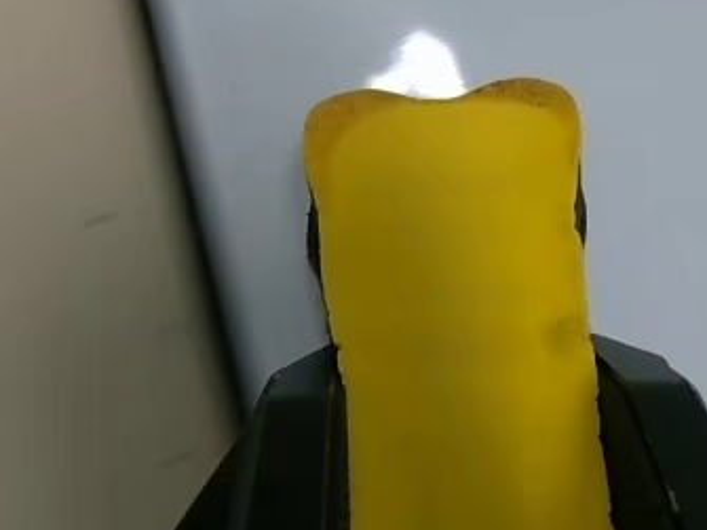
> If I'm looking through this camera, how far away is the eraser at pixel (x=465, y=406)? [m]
Its depth is about 0.080 m.
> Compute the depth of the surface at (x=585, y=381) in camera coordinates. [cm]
It's roughly 8.2 cm from the lens.
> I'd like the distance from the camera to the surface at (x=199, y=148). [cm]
Looks like 12.1 cm.
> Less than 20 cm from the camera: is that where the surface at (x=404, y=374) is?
yes
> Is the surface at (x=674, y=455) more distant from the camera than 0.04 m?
yes
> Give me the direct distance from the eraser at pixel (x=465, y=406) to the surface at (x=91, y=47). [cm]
8.3 cm
